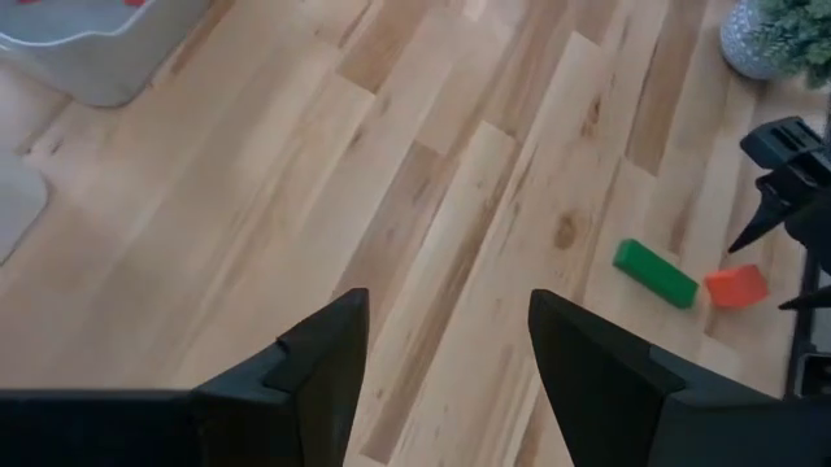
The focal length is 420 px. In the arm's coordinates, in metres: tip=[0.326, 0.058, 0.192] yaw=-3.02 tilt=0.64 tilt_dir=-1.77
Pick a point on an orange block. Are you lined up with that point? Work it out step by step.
Orange block: at (736, 286)
Going straight down, the gripper lands at: (368, 334)
Gap right in the image ≈ 0.313 m
Gap up in the image ≈ 0.042 m
Image right, in the arm's axes = (cos(yaw), sin(yaw)) = (cos(-3.02), sin(-3.02)) = (-0.993, -0.121)
Image up, in the arm's axes = (-sin(yaw), cos(yaw)) = (0.121, -0.993)
Move = gap right * image right + gap up * image up = 0.313 * (-0.993, -0.121) + 0.042 * (0.121, -0.993) = (-0.306, -0.080) m
Goal = tip + move = (0.326, 0.058) + (-0.306, -0.080) = (0.020, -0.022) m
Distance to move = sqrt((-0.306)^2 + (-0.080)^2) = 0.316 m
Lined up (within 0.02 m)? 0.316 >= 0.02, so no
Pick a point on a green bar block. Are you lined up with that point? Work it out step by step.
Green bar block: at (639, 261)
Going straight down, the gripper lands at: (368, 334)
Gap right in the image ≈ 0.228 m
Gap up in the image ≈ 0.063 m
Image right, in the arm's axes = (cos(yaw), sin(yaw)) = (cos(-3.02), sin(-3.02)) = (-0.993, -0.121)
Image up, in the arm's axes = (-sin(yaw), cos(yaw)) = (0.121, -0.993)
Move = gap right * image right + gap up * image up = 0.228 * (-0.993, -0.121) + 0.063 * (0.121, -0.993) = (-0.219, -0.090) m
Goal = tip + move = (0.326, 0.058) + (-0.219, -0.090) = (0.107, -0.032) m
Distance to move = sqrt((-0.219)^2 + (-0.090)^2) = 0.237 m
Lined up (within 0.02 m)? 0.237 >= 0.02, so no
